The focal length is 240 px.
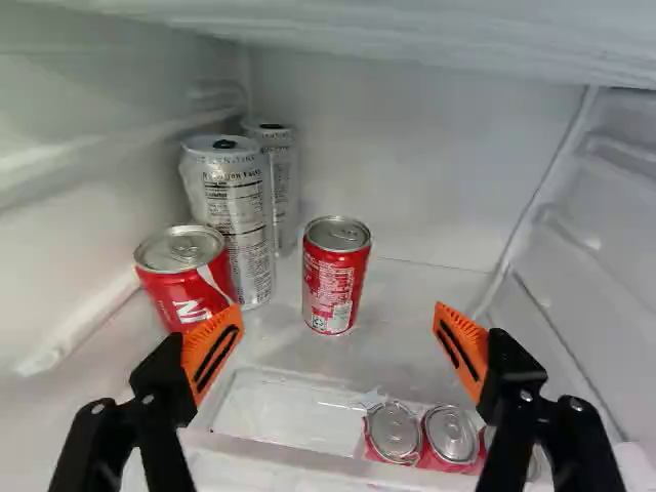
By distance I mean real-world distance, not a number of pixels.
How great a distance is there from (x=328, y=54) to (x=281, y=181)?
0.137 metres

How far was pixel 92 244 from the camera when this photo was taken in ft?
0.463

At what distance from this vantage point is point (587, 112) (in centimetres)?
24.5

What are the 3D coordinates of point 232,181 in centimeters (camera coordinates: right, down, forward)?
(-7.6, -5.4, 17.7)

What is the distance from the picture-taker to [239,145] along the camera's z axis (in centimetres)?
19.4

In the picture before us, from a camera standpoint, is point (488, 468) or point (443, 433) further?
point (443, 433)

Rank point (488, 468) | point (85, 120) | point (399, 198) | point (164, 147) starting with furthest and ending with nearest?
point (399, 198)
point (164, 147)
point (85, 120)
point (488, 468)

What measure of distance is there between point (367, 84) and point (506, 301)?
1.107 feet

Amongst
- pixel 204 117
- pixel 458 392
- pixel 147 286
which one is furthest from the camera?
pixel 458 392

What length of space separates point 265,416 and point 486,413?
32.0cm

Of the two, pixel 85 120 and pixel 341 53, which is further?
pixel 341 53

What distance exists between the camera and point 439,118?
267mm

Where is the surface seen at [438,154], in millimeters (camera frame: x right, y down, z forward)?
(118, -120, 287)

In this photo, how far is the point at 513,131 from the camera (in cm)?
26.6

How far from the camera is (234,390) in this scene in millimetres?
359

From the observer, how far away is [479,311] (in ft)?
1.318

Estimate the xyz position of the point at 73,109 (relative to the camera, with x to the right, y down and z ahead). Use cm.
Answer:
(-13.6, -7.5, 12.0)

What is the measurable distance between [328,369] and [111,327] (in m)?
0.294

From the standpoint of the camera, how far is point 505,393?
0.110 meters

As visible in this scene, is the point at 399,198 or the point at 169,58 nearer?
the point at 169,58

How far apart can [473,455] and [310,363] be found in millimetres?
236

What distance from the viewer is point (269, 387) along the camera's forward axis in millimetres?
363

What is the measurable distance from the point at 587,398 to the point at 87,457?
0.352m
